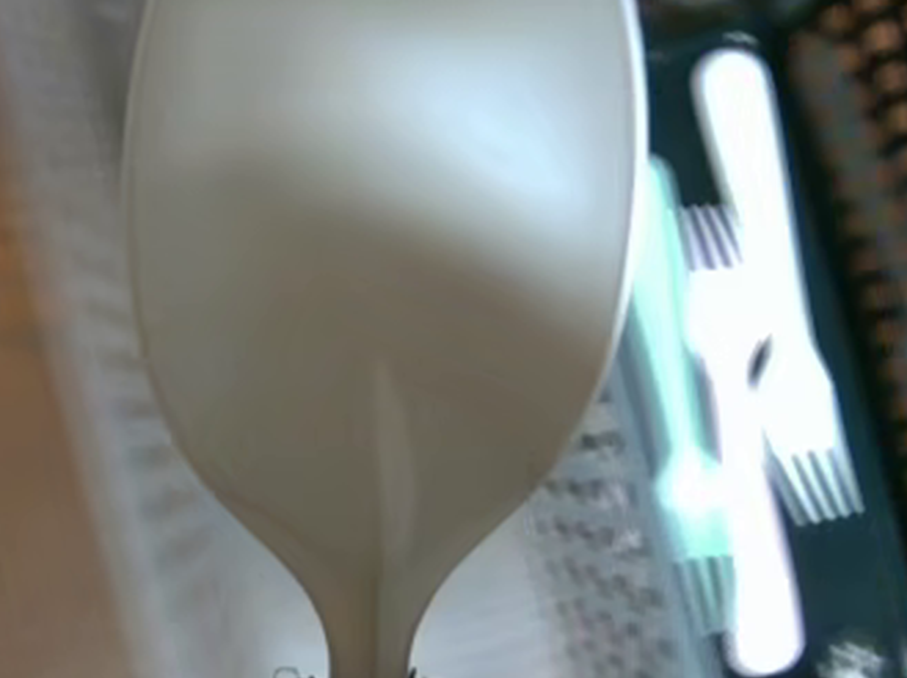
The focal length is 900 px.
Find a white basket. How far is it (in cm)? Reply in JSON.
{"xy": [563, 651], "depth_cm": 30.0}
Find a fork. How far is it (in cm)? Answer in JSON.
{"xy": [723, 315], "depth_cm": 30.2}
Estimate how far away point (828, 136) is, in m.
0.282
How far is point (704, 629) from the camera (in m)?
0.299
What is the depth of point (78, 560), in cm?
28.8
